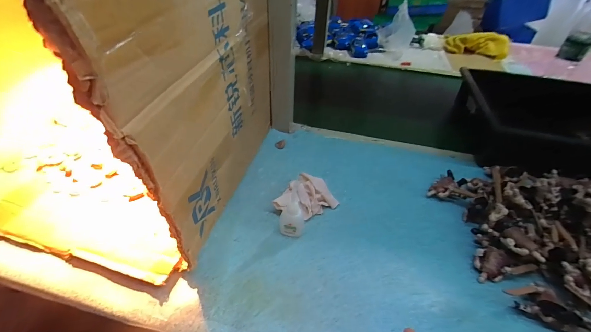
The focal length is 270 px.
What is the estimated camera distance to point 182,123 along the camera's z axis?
0.264 meters

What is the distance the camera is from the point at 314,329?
311mm

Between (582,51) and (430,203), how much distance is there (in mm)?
664

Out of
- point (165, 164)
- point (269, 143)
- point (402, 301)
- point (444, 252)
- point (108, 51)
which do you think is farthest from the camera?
point (269, 143)

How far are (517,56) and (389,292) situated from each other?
98.8cm

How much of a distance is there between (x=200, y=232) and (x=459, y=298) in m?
0.340

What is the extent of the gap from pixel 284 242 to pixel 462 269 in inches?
9.71

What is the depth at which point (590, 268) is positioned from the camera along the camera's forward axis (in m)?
0.336

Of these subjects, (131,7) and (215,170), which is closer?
(131,7)

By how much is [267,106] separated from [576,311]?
525 mm

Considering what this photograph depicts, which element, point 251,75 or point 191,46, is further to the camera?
point 251,75

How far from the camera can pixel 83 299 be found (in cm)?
32.4

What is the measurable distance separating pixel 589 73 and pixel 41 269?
1.392 m

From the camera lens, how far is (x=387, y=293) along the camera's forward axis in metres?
0.339

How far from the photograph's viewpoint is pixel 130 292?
1.083 ft

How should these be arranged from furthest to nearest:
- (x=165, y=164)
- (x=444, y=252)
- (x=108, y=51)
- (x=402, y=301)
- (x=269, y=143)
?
1. (x=269, y=143)
2. (x=444, y=252)
3. (x=402, y=301)
4. (x=165, y=164)
5. (x=108, y=51)

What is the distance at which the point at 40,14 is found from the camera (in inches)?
5.47

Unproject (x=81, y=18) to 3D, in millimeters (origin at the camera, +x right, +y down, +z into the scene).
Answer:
(-125, -87, 157)

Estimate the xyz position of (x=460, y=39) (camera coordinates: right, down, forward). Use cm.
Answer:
(55.8, -42.7, 90.6)

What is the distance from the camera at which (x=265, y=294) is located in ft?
1.100

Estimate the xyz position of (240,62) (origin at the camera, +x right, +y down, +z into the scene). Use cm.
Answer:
(-7.5, -14.1, 36.4)

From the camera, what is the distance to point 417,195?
45.5cm

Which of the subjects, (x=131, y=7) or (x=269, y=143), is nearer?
(x=131, y=7)
